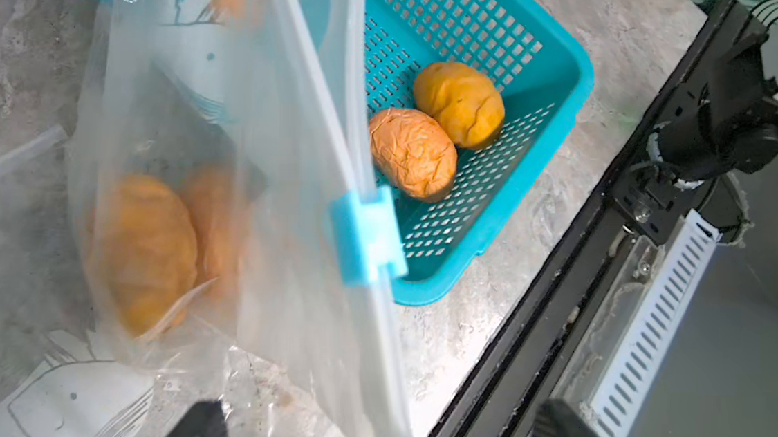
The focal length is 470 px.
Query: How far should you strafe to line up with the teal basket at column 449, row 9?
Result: right by 6.7 centimeters
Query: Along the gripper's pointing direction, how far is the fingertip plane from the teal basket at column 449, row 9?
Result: ~38.5 centimeters
